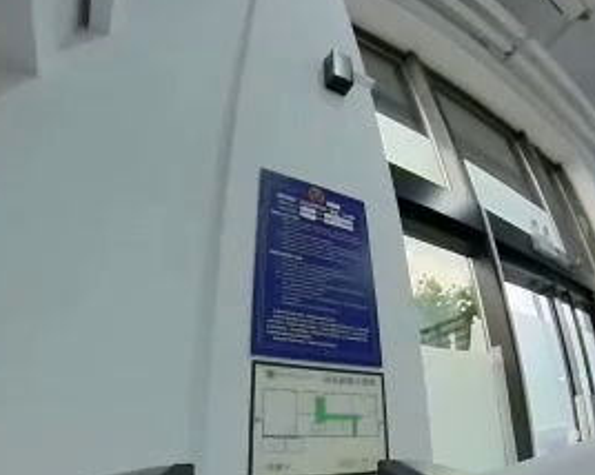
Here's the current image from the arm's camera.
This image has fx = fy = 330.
Operator: What's farther from the viewpoint: the spot at (565, 61) or the spot at (265, 29)?
Robot: spot at (565, 61)
Operator: How far does the spot at (61, 460) lie from the point of view of this shot? Answer in cm. Leave out the unit.
Robot: 35.5
Operator: the depth at the spot at (400, 260)? Answer in cm. Leave out the unit.
Robot: 88.0
Operator: Estimate how far from the lens the spot at (32, 367) is. Answer in cm. Leave out the unit.
Robot: 40.8
Operator: How far would I have to move to get from the spot at (32, 367) to the spot at (565, 61) in a straight line? Answer in cm. Leave out the unit.
Robot: 561.3
